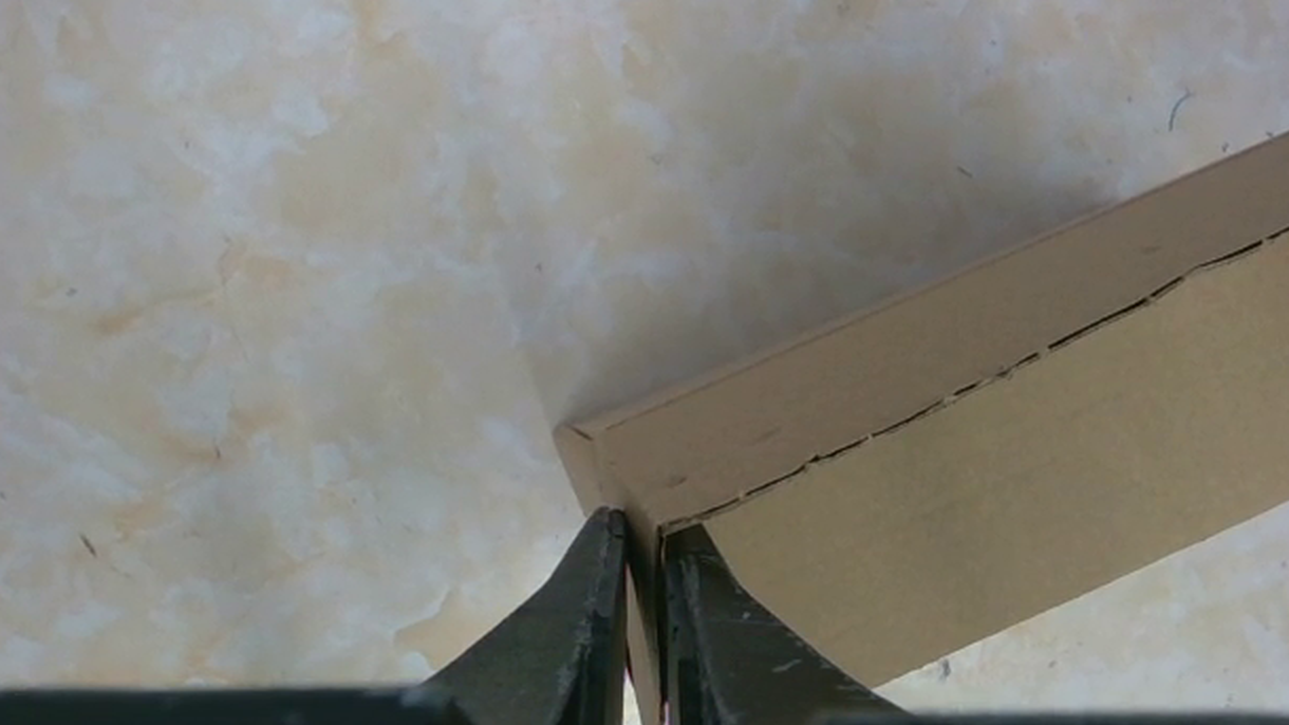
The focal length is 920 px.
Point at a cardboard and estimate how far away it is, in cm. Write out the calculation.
Position in the image: (970, 453)
Edge pixels: (1041, 239), (1168, 550)
Apparent span = sqrt((1168 - 1041)^2 + (550 - 239)^2) = 336 px
Real span: about 7.1 cm
Depth = focal length * real span / apparent span = 920 * 7.1 / 336 = 19.4 cm
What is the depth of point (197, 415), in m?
0.336
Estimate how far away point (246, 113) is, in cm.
33.8
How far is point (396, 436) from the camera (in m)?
0.346
